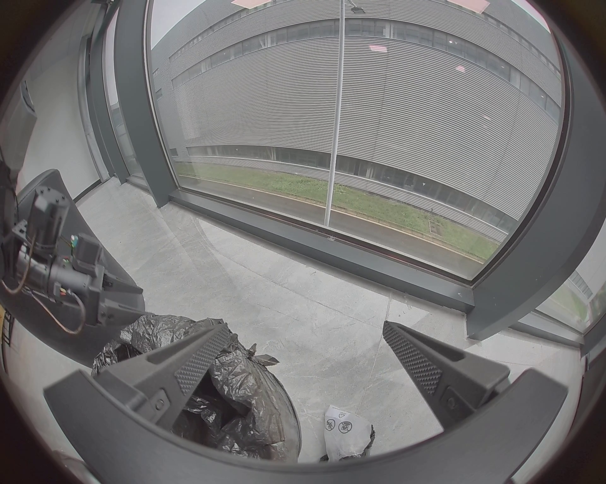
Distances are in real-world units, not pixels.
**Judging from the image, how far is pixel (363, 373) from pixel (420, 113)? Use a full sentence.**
The 3D distance between pixel (363, 373) and pixel (420, 113) comes to 52.9 cm.

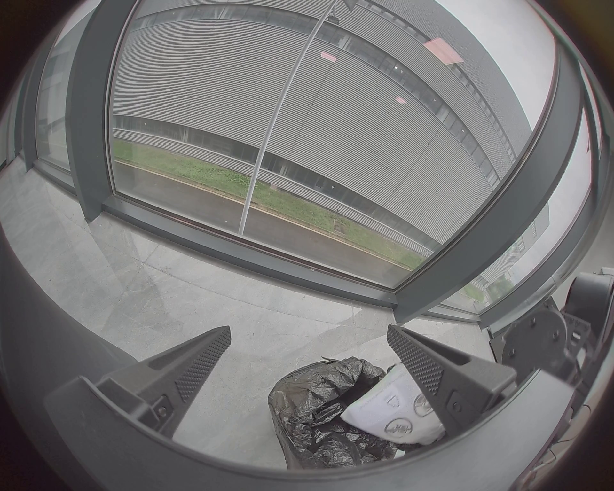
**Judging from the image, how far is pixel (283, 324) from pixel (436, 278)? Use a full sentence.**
The 3D distance between pixel (283, 324) and pixel (436, 278) comes to 63.2 cm.

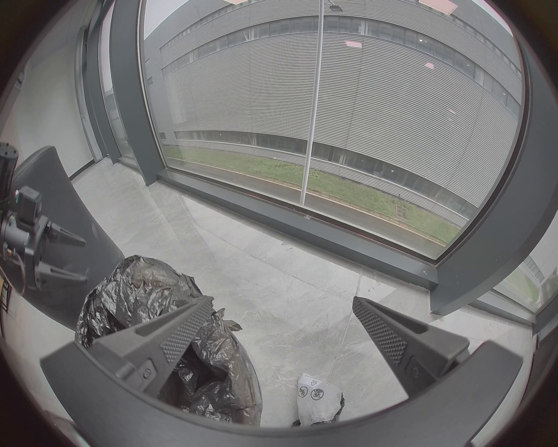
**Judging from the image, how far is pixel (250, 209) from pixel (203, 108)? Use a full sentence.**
The 3D distance between pixel (250, 209) and pixel (203, 108) comes to 41.4 cm.

